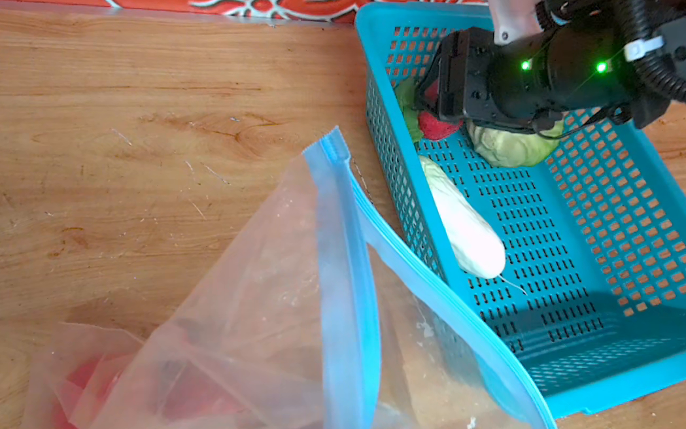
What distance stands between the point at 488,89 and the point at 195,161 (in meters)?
0.266

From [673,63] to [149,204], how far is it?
15.05 inches

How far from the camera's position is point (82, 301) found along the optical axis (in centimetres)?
33.3

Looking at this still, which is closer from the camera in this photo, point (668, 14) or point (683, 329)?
point (668, 14)

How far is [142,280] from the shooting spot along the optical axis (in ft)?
1.147

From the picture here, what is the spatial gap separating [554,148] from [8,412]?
50.8 centimetres

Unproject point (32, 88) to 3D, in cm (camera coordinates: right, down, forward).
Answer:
(-28.2, -10.7, 40.6)

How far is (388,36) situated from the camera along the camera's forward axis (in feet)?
1.432

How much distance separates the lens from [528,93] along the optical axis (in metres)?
0.327

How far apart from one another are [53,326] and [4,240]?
0.077 m

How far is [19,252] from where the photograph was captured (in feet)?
1.109

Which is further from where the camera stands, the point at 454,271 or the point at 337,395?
the point at 454,271

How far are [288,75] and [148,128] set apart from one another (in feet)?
0.520

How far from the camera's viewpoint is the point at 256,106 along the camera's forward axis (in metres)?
0.460

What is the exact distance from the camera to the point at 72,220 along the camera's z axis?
0.359 m

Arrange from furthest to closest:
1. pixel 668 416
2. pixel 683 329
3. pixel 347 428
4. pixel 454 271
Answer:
pixel 668 416
pixel 683 329
pixel 454 271
pixel 347 428

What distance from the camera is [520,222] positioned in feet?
1.533

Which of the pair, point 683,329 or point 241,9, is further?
point 241,9

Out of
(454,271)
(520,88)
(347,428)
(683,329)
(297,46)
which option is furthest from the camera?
(297,46)

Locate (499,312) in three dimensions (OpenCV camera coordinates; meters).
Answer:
(0.147, 0.086, 0.409)

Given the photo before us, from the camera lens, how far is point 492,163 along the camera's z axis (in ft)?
1.588

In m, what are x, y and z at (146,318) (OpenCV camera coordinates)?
(-0.149, 0.074, 0.337)

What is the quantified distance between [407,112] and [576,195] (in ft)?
0.667
